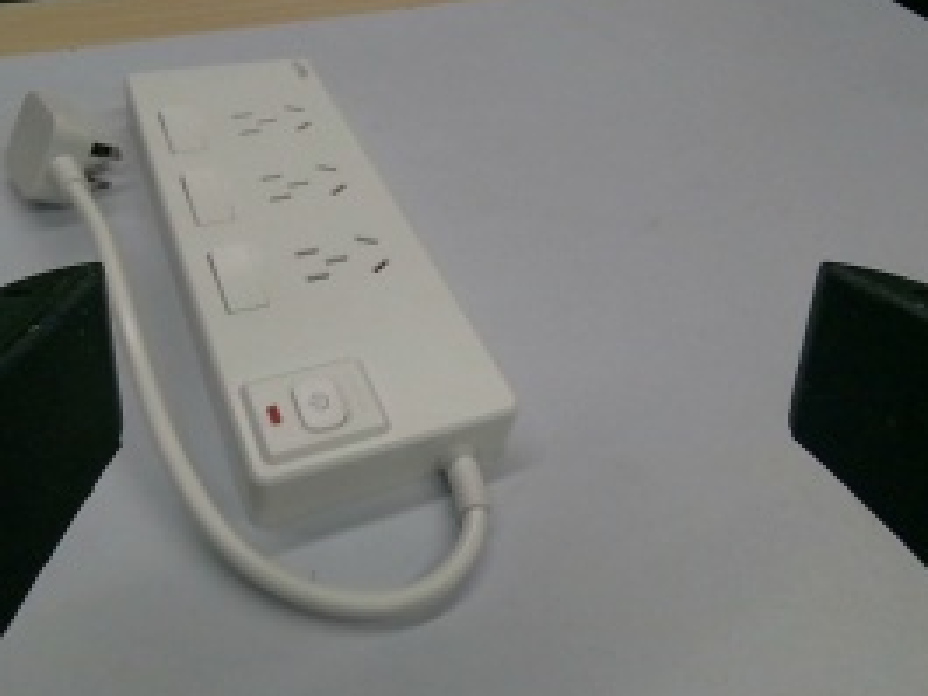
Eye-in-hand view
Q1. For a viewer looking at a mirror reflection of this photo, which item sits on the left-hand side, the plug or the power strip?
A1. The power strip.

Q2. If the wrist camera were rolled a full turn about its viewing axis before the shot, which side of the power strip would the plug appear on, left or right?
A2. Left.

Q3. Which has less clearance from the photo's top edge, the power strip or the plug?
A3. The plug.

